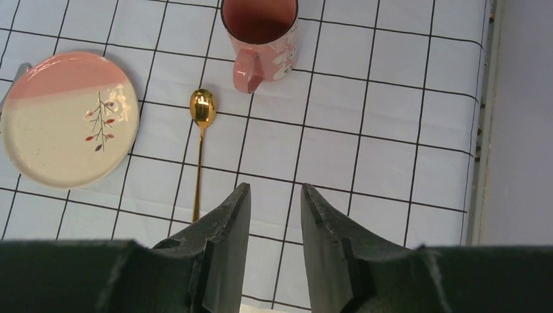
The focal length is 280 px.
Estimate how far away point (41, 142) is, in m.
0.42
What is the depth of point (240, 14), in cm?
34.3
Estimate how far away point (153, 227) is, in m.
0.40
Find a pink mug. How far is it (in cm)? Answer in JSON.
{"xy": [259, 21], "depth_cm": 37.4}
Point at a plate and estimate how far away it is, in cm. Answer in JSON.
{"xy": [70, 113], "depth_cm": 42.2}
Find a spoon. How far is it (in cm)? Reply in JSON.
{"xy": [202, 99], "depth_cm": 39.4}
